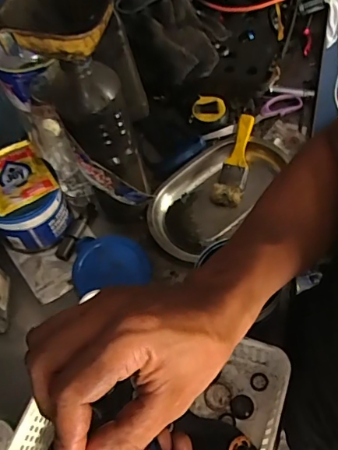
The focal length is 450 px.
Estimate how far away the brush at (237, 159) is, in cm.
67.3
